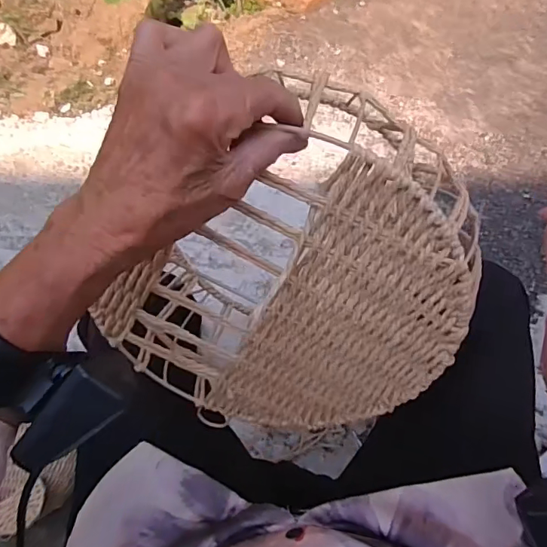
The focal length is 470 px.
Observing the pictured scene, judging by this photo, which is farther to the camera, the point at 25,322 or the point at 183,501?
the point at 183,501

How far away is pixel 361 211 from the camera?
28.7 cm

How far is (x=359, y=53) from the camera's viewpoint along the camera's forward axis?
150.5 cm

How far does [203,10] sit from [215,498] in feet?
5.556

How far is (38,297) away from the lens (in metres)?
0.241

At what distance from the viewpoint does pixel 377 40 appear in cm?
154.7

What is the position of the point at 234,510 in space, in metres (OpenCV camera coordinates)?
(-0.033, 0.211, 0.436)

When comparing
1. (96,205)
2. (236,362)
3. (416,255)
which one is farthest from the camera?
(236,362)

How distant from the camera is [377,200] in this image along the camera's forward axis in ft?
0.921

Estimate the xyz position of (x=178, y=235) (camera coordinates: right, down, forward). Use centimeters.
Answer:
(-4.9, -2.0, 25.1)

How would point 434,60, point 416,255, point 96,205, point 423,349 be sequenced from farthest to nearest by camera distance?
point 434,60 > point 423,349 > point 416,255 > point 96,205

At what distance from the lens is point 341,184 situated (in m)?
0.279

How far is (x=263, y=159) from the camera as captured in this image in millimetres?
257

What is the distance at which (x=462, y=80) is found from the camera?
55.50 inches

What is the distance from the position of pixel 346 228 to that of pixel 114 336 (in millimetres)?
212

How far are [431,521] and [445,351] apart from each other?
14.9cm

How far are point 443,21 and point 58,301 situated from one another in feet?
5.660

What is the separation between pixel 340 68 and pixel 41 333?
1.409m

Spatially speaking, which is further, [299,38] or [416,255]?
[299,38]

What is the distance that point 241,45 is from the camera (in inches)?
60.64

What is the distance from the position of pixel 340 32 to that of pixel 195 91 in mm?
1579

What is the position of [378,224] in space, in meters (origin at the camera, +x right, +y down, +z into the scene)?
(0.066, -0.031, 0.290)

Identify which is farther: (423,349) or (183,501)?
(183,501)
